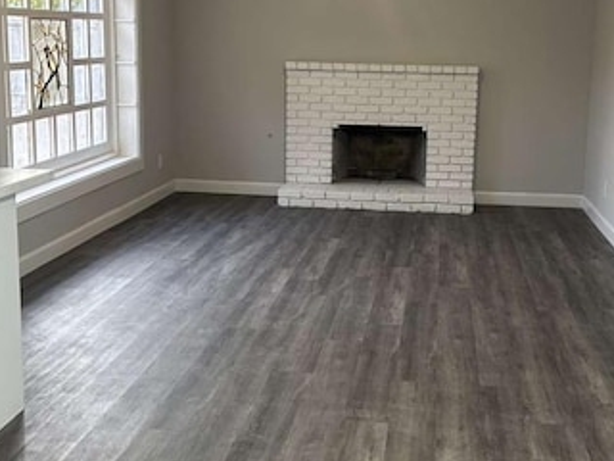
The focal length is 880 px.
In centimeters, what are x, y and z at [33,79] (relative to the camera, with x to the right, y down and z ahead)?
(-174, -96, 572)

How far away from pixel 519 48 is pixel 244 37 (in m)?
2.40

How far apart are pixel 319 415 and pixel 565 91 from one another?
506 cm

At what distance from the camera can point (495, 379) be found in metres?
3.75

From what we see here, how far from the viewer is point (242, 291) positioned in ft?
16.5

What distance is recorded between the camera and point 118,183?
674 centimetres

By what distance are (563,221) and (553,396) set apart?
374 cm

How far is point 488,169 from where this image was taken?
777cm

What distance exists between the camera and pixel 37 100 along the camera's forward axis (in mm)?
5798

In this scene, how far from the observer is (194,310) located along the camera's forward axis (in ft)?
15.3

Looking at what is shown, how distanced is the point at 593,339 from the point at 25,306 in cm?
292

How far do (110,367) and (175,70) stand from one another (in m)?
4.55

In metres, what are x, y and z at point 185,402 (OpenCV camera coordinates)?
(-0.48, 0.67, 3.50)

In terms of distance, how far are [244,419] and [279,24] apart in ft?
16.6

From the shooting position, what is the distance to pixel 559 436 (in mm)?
3204

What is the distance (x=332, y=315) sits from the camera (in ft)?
15.1

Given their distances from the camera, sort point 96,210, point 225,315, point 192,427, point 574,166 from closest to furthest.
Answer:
point 192,427 → point 225,315 → point 96,210 → point 574,166

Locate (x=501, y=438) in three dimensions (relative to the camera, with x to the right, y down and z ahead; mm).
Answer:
(713, 760, 3193)

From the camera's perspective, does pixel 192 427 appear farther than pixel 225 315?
No

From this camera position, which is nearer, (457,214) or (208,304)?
(208,304)

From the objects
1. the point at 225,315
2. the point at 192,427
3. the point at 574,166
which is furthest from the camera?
the point at 574,166

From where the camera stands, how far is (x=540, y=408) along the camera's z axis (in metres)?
3.46

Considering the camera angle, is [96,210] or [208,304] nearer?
[208,304]
